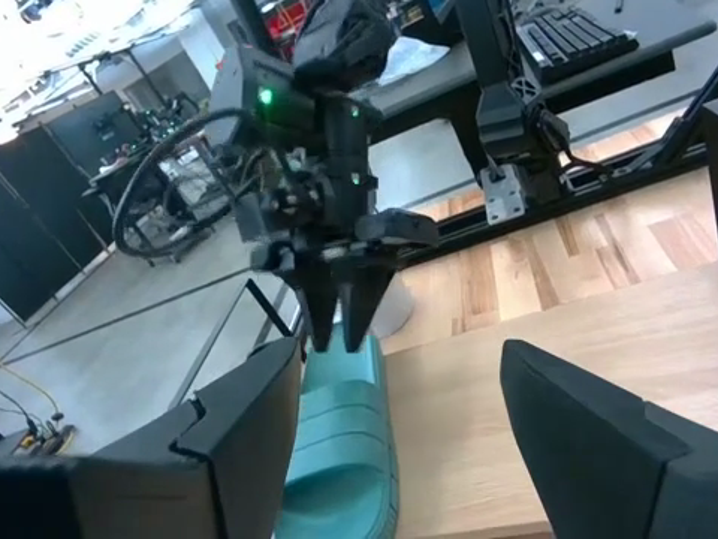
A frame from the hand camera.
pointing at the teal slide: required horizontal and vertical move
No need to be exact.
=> Left: 1 inch, then down: 8 inches.
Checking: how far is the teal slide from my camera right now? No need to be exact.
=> 13 inches.
